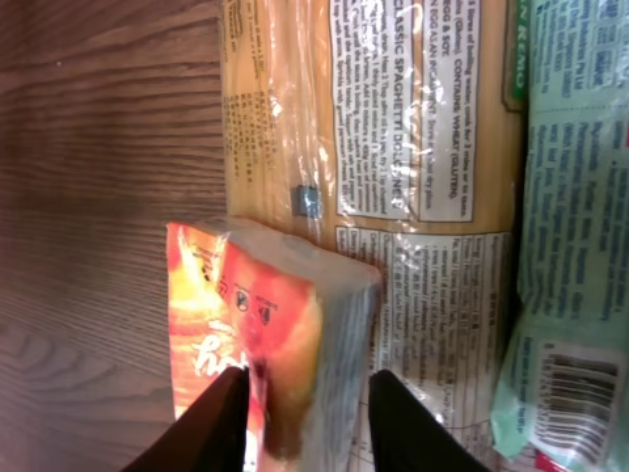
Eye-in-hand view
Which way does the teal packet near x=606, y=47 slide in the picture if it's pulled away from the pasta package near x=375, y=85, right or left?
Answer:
Right.
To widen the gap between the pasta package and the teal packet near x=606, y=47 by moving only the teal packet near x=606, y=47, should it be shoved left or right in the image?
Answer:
Right.
